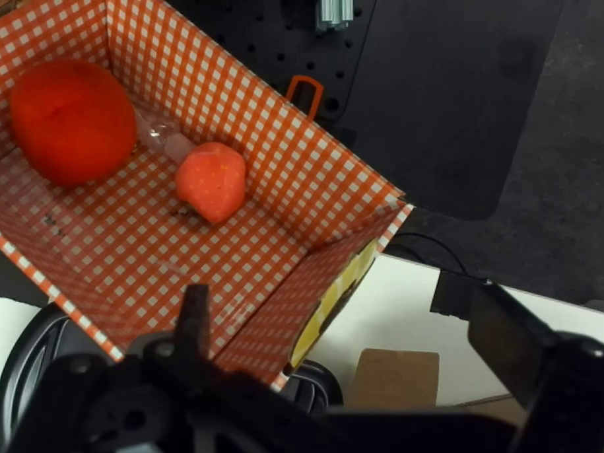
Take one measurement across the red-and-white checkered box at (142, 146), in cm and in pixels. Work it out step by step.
Actual size ~ 17.3 cm
Opposite edges: (33, 282), (222, 48)
Apparent size = sqrt((222 - 33)**2 + (282 - 48)**2) = 301 px
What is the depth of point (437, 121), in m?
0.419
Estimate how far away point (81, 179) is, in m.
0.314
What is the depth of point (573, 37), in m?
1.160
